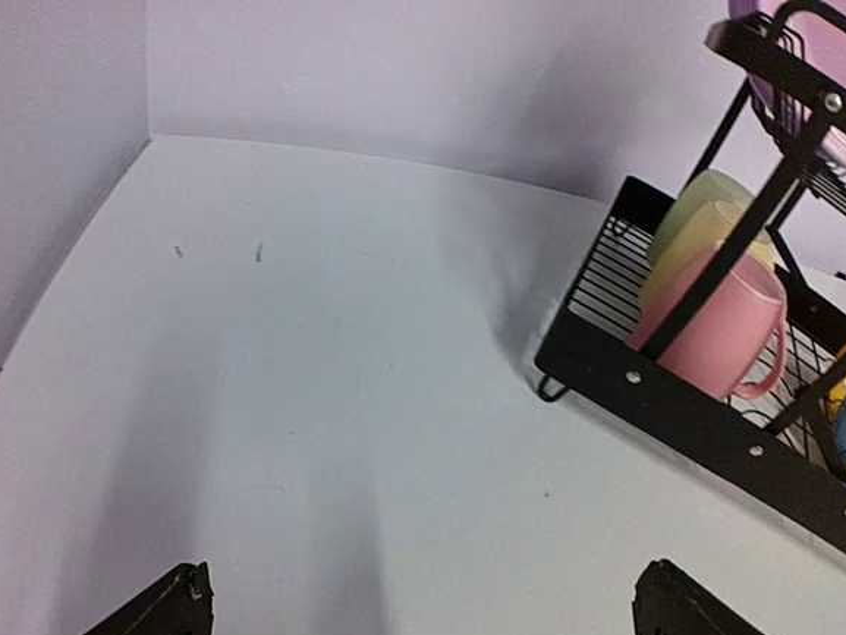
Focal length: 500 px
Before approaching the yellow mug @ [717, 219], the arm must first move 208 millimeters to the right and 37 millimeters up.
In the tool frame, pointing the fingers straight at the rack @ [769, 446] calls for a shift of 208 millimeters to the right and 75 millimeters down.
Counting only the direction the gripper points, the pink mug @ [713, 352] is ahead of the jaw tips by 173 millimeters.
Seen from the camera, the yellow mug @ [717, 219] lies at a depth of 307 millimeters.
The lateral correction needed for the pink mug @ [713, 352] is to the right.
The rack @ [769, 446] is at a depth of 248 millimeters.
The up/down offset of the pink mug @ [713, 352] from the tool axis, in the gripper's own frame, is 29 millimeters down.
